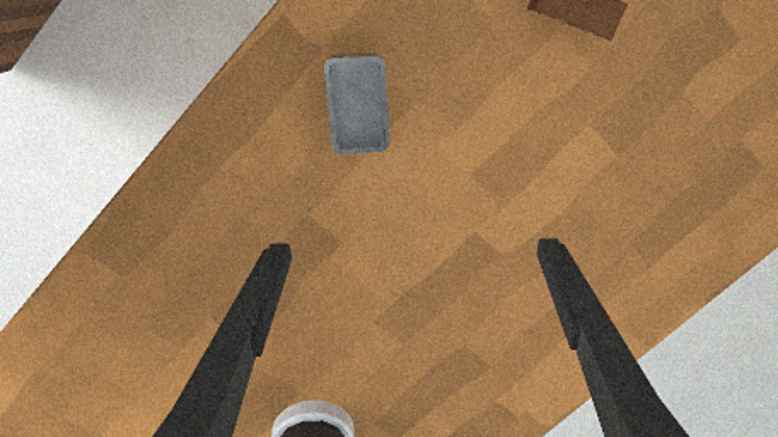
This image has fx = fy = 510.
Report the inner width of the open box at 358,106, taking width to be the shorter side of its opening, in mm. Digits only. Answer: 41
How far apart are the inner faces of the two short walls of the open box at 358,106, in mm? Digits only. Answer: 73
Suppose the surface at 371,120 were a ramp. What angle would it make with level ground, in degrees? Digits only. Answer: 0
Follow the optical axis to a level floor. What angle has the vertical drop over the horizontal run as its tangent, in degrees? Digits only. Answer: 64
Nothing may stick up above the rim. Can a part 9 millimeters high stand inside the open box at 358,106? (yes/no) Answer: Yes.
